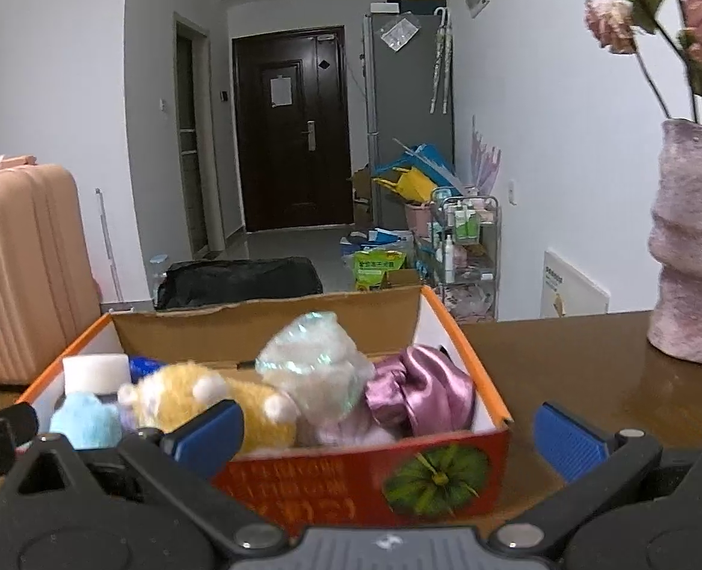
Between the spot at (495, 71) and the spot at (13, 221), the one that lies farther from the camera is the spot at (495, 71).
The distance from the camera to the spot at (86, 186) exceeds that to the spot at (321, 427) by 2.19 m.
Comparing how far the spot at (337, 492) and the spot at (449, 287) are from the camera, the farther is the spot at (449, 287).
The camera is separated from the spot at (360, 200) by 4.44 m.
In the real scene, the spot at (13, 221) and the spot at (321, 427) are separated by 0.36 m, point to point.
